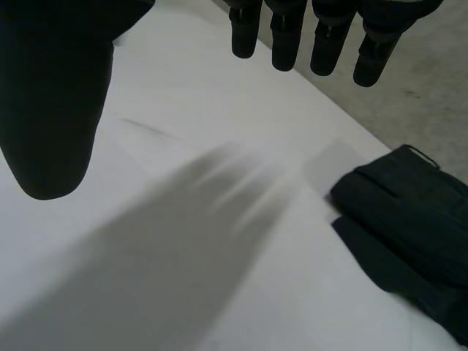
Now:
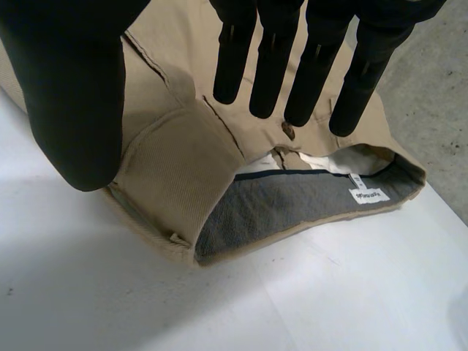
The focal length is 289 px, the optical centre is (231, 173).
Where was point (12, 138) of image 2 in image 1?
out of view
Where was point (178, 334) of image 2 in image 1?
[81, 203]
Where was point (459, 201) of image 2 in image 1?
[333, 90]
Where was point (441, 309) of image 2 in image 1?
[298, 165]
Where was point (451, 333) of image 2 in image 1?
[303, 177]
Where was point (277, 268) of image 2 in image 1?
[154, 159]
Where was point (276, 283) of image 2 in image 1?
[154, 168]
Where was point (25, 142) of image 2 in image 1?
out of view
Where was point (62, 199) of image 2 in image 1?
out of view
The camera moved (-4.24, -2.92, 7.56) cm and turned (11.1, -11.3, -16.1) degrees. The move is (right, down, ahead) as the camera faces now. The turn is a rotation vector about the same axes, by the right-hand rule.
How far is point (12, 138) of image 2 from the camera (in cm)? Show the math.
Same point in image 1: out of view, so can't triangulate
Depth by eye ≈ 12.1 cm
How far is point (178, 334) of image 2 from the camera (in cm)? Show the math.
Same point in image 1: (81, 203)
Lens distortion: small
Without the rotation = (81, 203) rotated by (-11.1, 11.3, 16.1) degrees = (134, 223)
Shift in y = 223 - 334 = -111 px
Pixels from centre = 223 - 173 = 50 px
Depth = (focal length * move down - pixels from centre * move ahead) / shift = (289 * (-2.92) - 50 * 7.56) / (-111) = (-843.88 - 378) / (-111) = -1221.88 / (-111) = 11.0 cm
